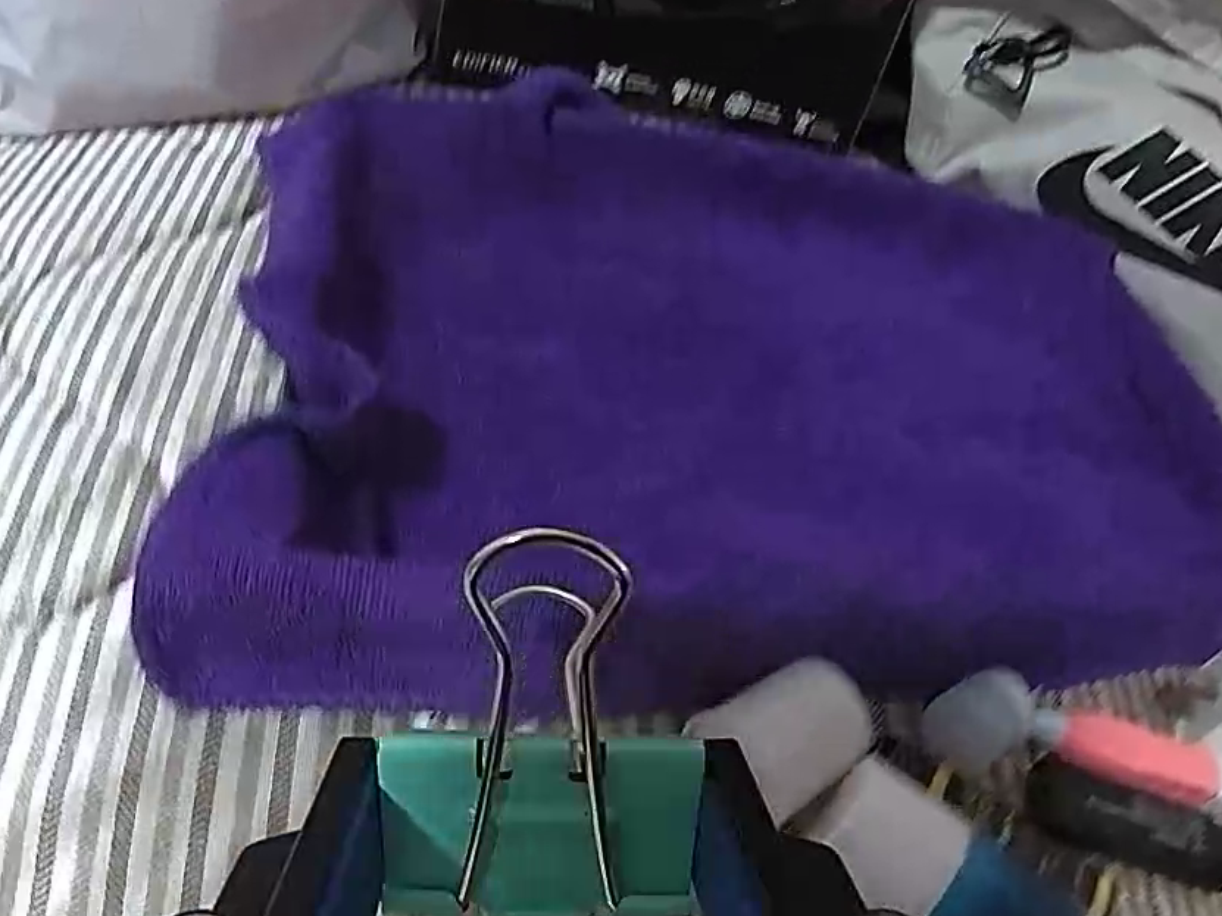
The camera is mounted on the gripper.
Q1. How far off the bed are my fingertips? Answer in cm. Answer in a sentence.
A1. The fingertips are 5.0 cm off the bed.

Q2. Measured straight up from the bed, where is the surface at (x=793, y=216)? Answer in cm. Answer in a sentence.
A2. Relative to the bed, the height of the surface at (x=793, y=216) is 1.6 cm.

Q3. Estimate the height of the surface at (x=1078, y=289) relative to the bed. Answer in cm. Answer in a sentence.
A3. Relative to the bed, the height of the surface at (x=1078, y=289) is 2.3 cm.

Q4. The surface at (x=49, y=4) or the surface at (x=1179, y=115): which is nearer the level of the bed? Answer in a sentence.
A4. Of the surface at (x=49, y=4) and the surface at (x=1179, y=115), the surface at (x=49, y=4) is lower.

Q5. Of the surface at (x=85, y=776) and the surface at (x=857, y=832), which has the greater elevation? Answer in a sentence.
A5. Of the surface at (x=85, y=776) and the surface at (x=857, y=832), the surface at (x=857, y=832) is higher.

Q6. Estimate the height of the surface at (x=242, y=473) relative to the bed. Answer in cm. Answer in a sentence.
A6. Measured up from the bed, the surface at (x=242, y=473) is at 3.9 cm.

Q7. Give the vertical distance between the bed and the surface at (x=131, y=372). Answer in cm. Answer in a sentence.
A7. Measured up from the bed, the surface at (x=131, y=372) is at 0.0 cm.

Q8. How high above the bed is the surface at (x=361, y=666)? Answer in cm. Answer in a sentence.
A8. Measured up from the bed, the surface at (x=361, y=666) is at 1.6 cm.

